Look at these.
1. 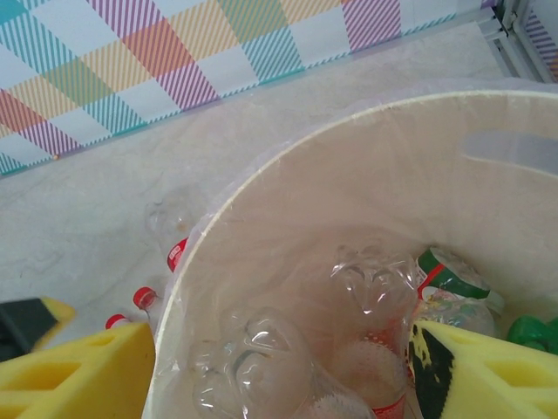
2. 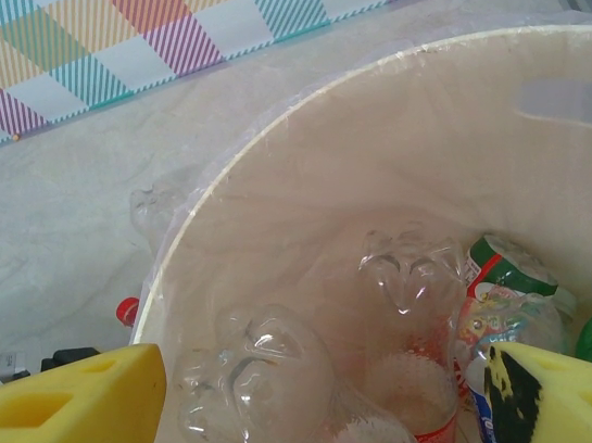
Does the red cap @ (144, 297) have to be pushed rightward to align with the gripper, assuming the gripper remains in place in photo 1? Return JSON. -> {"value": true}
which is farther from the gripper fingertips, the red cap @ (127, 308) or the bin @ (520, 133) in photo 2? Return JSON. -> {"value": "red cap"}
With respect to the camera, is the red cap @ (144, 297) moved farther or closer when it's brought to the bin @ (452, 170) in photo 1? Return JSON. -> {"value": "closer"}
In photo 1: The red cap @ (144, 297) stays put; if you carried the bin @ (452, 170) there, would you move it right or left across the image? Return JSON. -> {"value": "left"}
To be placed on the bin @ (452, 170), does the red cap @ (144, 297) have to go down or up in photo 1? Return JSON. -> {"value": "up"}
